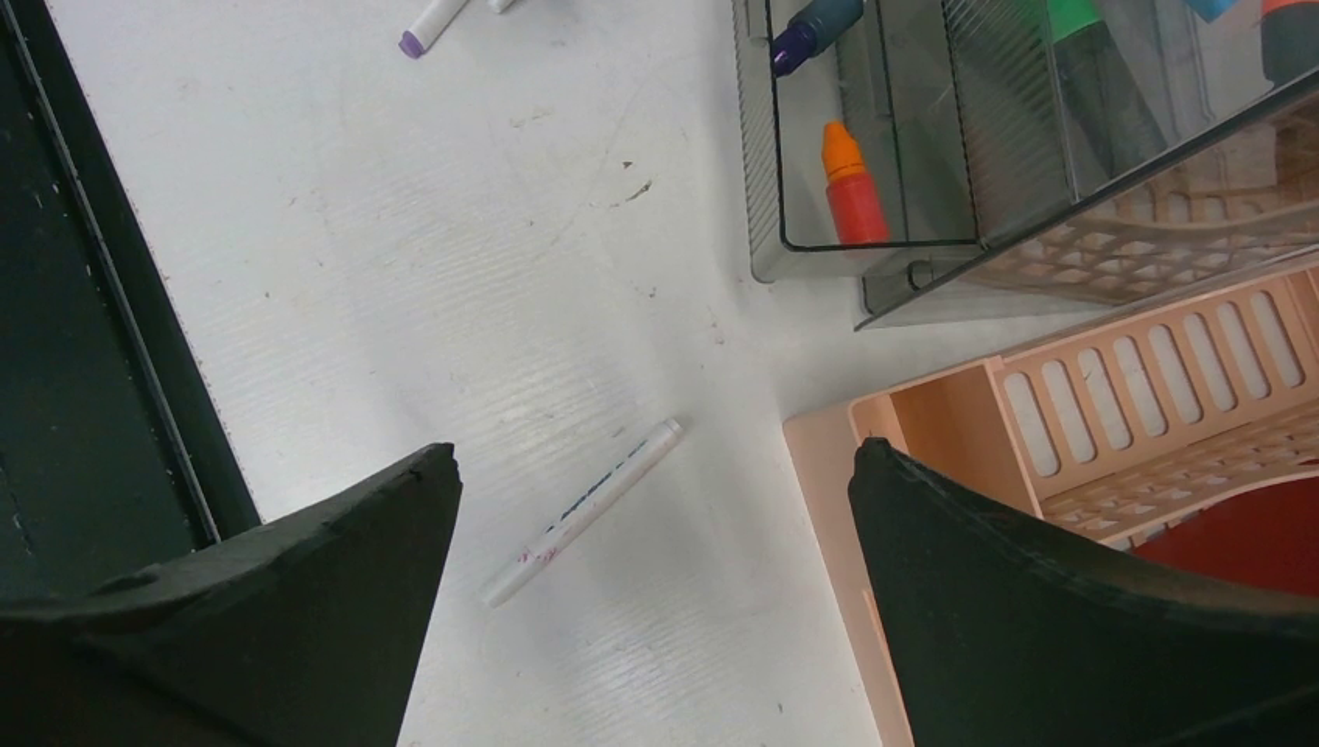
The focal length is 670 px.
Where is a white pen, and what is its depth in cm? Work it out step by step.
Location: (643, 458)
Endpoints: (485, 600), (678, 425)
Apparent span = √((678 − 485)² + (600 − 425)²) = 261 px
Physical span ≈ 12.4 cm
Depth = focal length × physical span / apparent span = 670 × 12.4 / 261 = 31.8 cm
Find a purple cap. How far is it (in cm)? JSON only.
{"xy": [794, 42], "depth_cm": 29.5}
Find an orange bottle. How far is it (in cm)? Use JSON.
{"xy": [854, 195], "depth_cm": 28.7}
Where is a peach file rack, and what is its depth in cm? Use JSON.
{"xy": [1128, 420], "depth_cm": 36.7}
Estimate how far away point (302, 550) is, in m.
0.087
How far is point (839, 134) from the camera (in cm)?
29.2
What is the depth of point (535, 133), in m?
0.354
